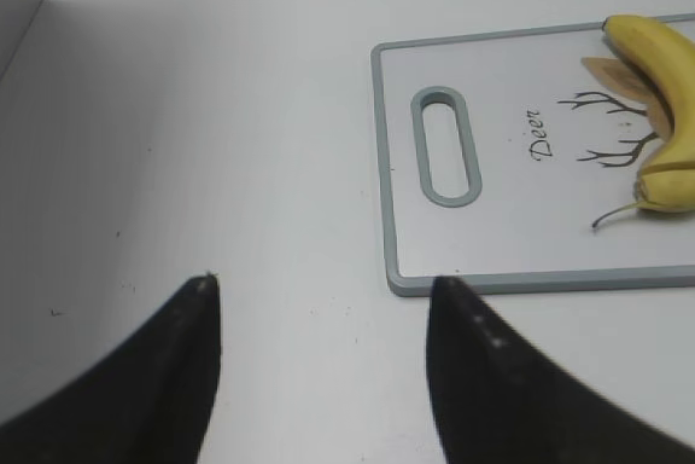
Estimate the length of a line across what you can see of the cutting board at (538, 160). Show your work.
Actual size: about 17.4 cm
Endpoints: (379, 171), (648, 153)
Size in pixels = sqrt((648 - 379)^2 + (171 - 153)^2) = 270 px
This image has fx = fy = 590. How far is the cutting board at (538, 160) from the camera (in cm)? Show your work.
Distance from the camera = focal length * actual size / size in pixels = 590 * 17.4 / 270 = 38.0 cm
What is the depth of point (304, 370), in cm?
33.6
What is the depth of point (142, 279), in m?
0.389
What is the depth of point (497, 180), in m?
0.393
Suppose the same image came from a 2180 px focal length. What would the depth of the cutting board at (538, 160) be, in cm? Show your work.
Distance from the camera = focal length * actual size / size in pixels = 2180 * 17.4 / 270 = 140.5 cm
